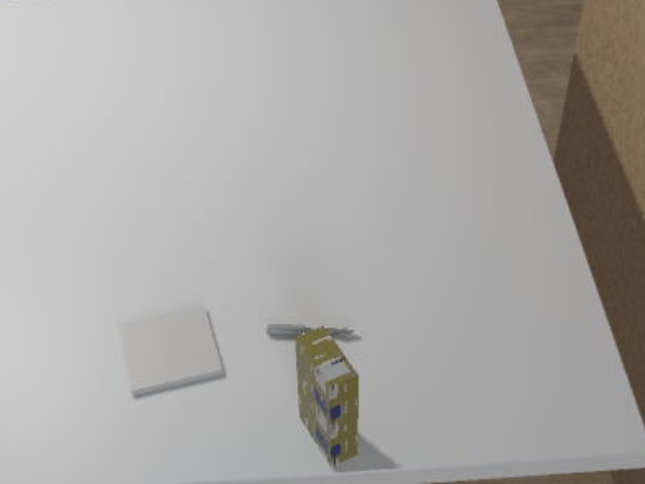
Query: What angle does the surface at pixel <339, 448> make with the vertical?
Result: 0 deg
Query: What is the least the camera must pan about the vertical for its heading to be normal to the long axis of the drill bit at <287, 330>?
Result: 3 deg
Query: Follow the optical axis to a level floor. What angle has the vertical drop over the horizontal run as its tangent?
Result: 44 deg
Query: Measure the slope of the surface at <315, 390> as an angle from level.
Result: 90 deg
